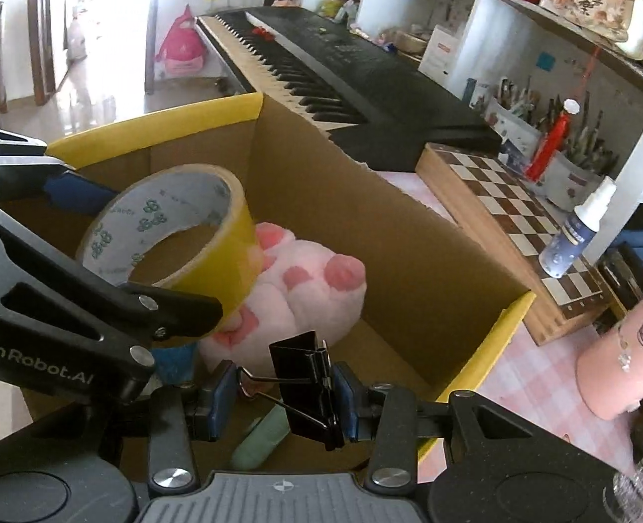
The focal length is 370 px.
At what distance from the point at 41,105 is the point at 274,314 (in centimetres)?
265.9

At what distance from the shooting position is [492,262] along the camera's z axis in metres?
0.191

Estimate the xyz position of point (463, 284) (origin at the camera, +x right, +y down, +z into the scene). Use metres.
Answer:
(0.083, 0.013, 0.205)

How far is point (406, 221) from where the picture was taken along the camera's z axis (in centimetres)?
21.9

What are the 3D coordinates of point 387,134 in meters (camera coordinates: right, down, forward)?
(0.091, -0.170, 0.474)

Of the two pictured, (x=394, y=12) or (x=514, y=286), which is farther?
(x=394, y=12)

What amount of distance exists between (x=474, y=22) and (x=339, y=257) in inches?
24.70

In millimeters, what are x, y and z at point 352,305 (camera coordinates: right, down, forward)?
(18, 25, 211)

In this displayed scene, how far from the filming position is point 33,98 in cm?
177.1

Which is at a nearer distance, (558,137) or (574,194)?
(558,137)

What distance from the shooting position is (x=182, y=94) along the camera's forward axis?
2150 millimetres

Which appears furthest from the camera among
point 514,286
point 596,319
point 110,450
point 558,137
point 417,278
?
point 558,137

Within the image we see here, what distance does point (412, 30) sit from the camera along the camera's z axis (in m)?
0.874

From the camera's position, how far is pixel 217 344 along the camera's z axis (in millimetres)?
189

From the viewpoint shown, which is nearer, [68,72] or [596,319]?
[596,319]

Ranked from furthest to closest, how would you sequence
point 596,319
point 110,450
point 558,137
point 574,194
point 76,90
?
point 76,90
point 574,194
point 558,137
point 596,319
point 110,450

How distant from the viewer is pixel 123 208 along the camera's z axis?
174 mm

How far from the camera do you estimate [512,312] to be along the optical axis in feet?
0.570

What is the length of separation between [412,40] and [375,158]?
1.859ft

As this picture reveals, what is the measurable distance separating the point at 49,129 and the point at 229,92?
1.197m

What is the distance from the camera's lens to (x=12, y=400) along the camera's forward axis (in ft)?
0.547

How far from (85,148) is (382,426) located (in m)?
0.214

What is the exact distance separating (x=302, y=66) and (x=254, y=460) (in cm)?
67.6
